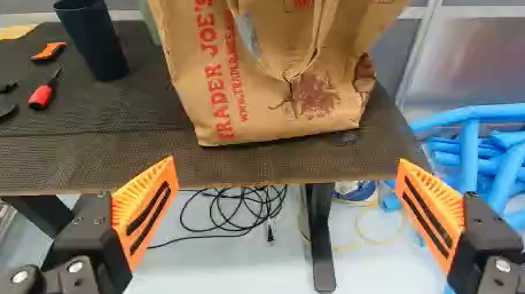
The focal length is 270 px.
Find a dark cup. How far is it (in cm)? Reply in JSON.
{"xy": [93, 39], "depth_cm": 54.4}
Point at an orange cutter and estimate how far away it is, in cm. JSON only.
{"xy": [49, 52], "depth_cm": 68.0}
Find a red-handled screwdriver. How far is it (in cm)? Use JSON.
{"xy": [44, 94], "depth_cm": 54.4}
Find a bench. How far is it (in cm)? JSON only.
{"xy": [13, 167], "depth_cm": 43.0}
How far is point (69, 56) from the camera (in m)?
0.69
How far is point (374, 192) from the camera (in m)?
1.08
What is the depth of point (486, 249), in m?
0.11
